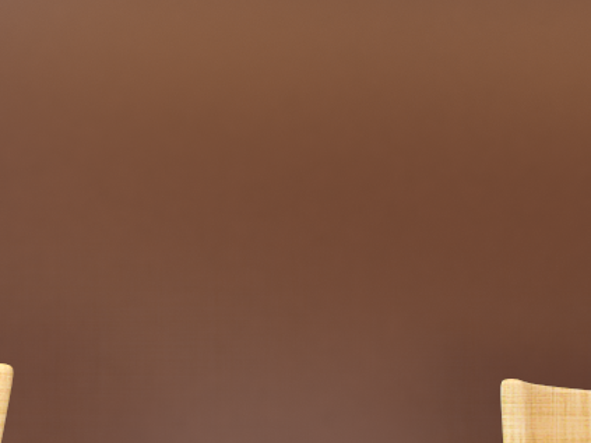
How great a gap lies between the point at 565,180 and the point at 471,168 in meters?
0.27

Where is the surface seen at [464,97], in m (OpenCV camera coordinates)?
(0.48, -0.36, 3.51)

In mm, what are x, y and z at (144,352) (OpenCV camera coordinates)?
(-409, 359, 3474)

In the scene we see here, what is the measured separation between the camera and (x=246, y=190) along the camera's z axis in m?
3.50

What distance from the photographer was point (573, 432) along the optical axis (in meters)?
2.66

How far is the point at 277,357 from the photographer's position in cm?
349

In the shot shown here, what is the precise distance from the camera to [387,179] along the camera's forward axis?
3.51 m

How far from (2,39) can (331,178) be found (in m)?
0.97

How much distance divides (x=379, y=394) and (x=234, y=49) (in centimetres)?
105

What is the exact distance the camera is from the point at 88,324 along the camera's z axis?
3465 millimetres

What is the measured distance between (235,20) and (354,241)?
71 centimetres

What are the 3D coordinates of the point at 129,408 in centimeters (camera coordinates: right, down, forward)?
(-45, 51, 347)

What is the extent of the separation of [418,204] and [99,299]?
0.92 metres

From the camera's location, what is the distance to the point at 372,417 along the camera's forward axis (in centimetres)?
348

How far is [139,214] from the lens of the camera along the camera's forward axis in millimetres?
3486

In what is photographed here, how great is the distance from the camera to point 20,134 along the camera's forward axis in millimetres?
3471

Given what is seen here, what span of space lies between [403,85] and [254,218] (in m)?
0.56

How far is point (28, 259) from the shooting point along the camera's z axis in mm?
3460
